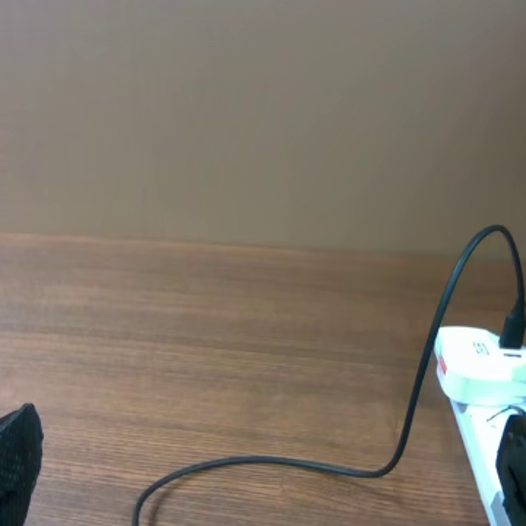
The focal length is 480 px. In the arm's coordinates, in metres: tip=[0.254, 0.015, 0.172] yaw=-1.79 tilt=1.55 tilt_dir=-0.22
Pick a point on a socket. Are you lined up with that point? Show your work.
Socket: pixel (488, 371)
Where the gripper would land if it went straight down: below the picture
Gap right in the picture ~ 0.153 m
Gap up in the picture ~ 0.194 m
Picture right, in the arm's axes = (cos(yaw), sin(yaw)) = (cos(-1.79), sin(-1.79)) = (-0.217, -0.976)
Picture up, in the arm's axes = (-sin(yaw), cos(yaw)) = (0.976, -0.217)
Move = gap right * picture right + gap up * picture up = 0.153 * (-0.217, -0.976) + 0.194 * (0.976, -0.217) = (0.156, -0.191) m
Target = tip + move = (0.254, 0.015) + (0.156, -0.191) = (0.410, -0.176) m
Distance to move = sqrt(0.156**2 + (-0.191)**2) = 0.247 m
Lined up (within 0.02 m)? 0.247 >= 0.02, so no
